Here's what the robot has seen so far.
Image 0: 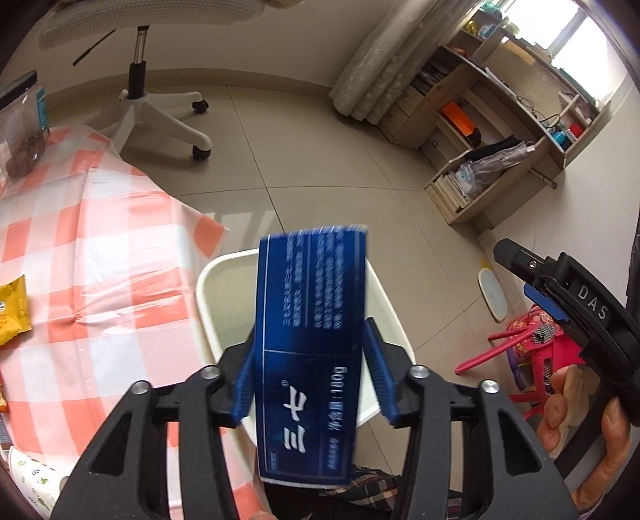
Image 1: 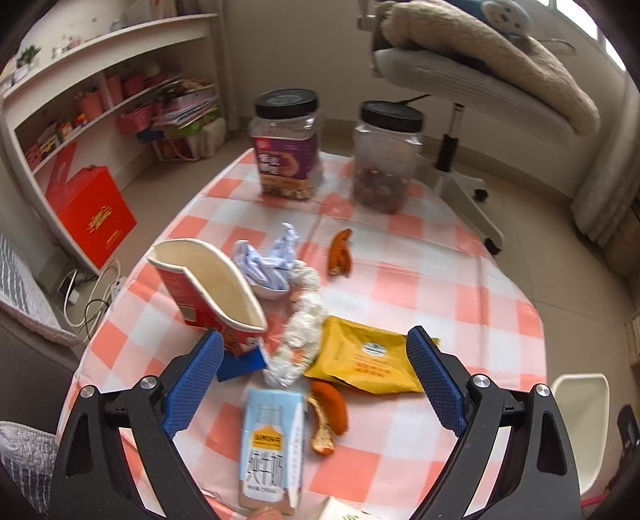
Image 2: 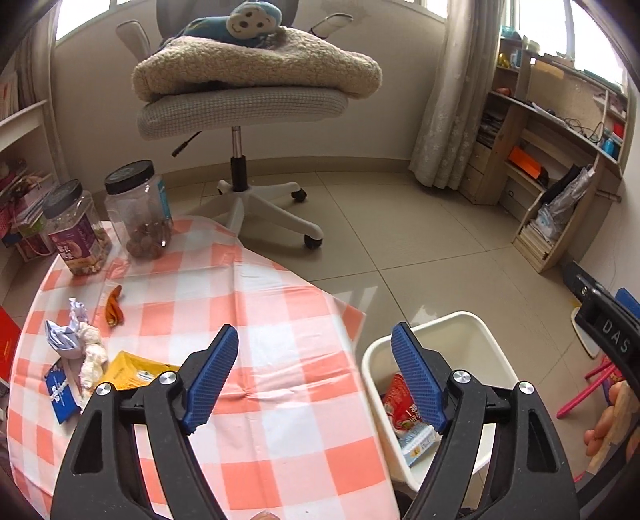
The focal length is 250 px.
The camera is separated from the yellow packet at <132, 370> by 8.8 inches.
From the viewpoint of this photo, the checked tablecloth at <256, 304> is 12.9 inches away.
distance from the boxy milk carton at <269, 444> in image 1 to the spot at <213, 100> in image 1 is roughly 52.0 inches
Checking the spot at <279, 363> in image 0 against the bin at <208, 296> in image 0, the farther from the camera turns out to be the bin at <208, 296> in image 0.
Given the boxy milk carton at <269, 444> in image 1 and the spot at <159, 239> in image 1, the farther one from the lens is the spot at <159, 239> in image 1.
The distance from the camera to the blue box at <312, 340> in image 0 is 3.2 inches.
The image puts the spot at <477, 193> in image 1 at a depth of 32.1 inches.
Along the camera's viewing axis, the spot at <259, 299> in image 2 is 13.1 inches out.
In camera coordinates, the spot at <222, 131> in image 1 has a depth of 42.1 inches.
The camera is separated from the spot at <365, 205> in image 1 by 15.1 inches.
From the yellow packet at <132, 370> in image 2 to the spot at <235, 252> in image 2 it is 9.7 inches.
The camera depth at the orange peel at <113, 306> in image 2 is 10.7 inches.
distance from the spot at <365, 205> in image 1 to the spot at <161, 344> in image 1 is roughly 14.1 inches
